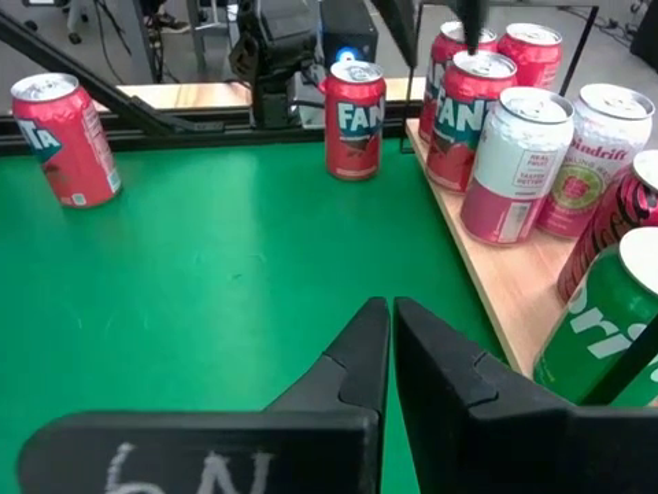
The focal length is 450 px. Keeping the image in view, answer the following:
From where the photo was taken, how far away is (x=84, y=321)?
1.241 feet

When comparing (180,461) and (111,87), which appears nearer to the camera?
(180,461)

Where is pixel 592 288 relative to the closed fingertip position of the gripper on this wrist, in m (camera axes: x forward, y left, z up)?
(0.111, -0.118, -0.004)

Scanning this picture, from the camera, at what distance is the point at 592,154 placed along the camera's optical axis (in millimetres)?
327

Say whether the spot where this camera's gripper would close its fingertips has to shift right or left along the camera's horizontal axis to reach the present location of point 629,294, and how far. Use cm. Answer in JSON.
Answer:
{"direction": "right", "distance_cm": 12.3}

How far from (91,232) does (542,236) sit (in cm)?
43.3

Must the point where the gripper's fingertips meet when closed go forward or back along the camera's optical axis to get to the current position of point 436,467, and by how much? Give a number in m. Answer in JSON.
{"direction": "back", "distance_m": 0.036}

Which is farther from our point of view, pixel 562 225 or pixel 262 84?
pixel 262 84

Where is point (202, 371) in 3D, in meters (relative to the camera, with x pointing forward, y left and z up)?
(0.347, 0.096, -0.095)

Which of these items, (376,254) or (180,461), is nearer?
(180,461)

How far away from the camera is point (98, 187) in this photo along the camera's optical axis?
46.7 cm

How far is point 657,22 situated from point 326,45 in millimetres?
2469

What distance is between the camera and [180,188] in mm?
507

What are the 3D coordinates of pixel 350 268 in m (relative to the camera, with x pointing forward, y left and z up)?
(0.424, -0.021, -0.020)

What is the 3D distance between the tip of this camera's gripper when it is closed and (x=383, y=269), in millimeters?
316

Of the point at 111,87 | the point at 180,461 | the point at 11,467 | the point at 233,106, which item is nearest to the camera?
the point at 180,461

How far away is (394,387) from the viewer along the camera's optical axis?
0.332 meters

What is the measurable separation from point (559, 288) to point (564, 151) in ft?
0.350

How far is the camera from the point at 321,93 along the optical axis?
2.011 ft

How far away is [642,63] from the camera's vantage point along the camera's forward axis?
2.899 metres

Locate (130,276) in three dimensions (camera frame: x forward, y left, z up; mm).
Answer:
(414, 179, -27)

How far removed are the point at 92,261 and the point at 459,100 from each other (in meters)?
0.364

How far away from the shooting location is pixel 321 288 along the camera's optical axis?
40.6 centimetres

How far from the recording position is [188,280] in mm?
412

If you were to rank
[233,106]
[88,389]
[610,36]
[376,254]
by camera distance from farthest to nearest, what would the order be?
1. [610,36]
2. [233,106]
3. [376,254]
4. [88,389]

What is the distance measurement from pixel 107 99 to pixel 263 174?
193mm

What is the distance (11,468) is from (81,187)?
262 millimetres
